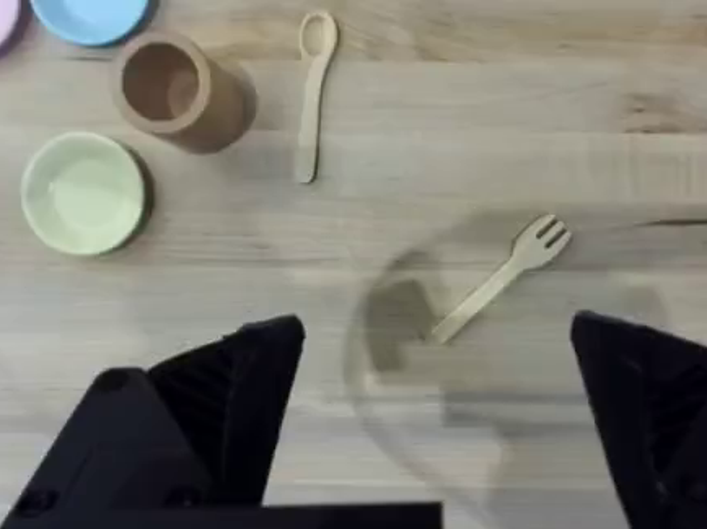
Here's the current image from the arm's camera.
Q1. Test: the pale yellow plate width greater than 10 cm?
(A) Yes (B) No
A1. B

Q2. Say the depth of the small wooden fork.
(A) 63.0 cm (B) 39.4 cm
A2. B

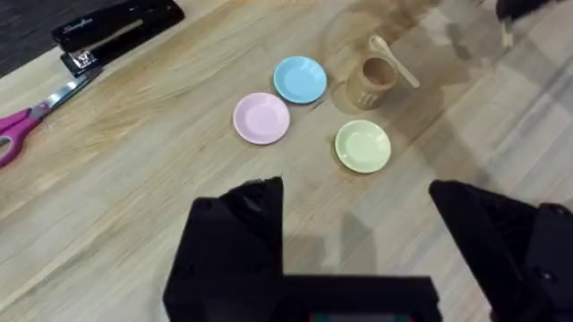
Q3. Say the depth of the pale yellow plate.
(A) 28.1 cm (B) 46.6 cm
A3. B

